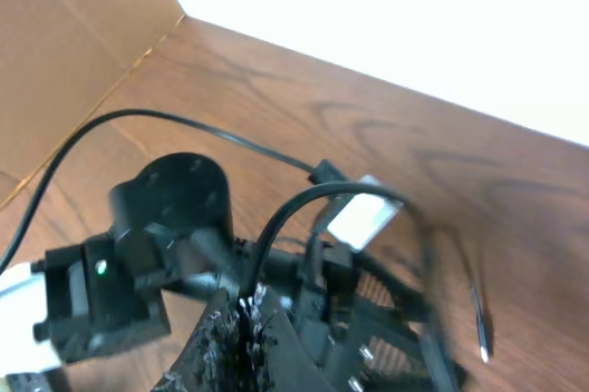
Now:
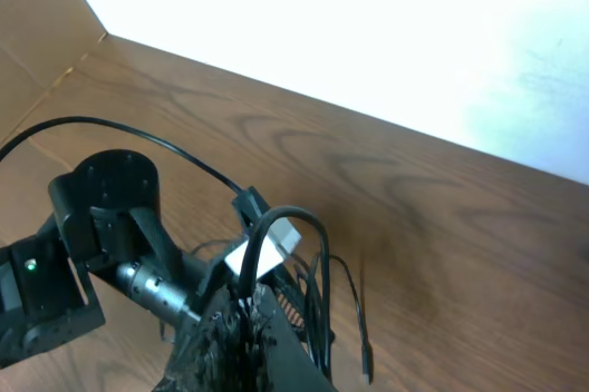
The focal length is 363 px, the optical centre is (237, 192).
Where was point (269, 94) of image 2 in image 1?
[351, 80]
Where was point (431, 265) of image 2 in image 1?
[535, 288]
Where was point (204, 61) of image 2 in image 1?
[283, 44]
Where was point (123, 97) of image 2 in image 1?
[198, 80]
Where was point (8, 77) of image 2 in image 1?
[93, 58]
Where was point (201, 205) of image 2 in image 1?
[270, 195]
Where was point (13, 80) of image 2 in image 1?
[98, 62]
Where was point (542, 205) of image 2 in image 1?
out of view
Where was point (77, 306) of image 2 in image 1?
moved
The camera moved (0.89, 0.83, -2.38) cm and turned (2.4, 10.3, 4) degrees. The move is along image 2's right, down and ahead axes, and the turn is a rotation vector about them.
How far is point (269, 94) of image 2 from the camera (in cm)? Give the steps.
In image 1: (351, 80)
Lens distortion: small
Corrected for the turn = (351, 80) rotated by (-2.4, -10.3, -4) degrees = (275, 95)
Parallax in x = 275 − 269 = 6 px, too small to triangulate
Depth by eye ≈ 69.7 cm
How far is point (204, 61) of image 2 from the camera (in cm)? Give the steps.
In image 1: (283, 44)
Lens distortion: small
Corrected for the turn = (283, 44) rotated by (-2.4, -10.3, -4) degrees = (208, 61)
Parallax in x = 208 − 204 = 4 px, too small to triangulate
Depth by eye ≈ 79.1 cm
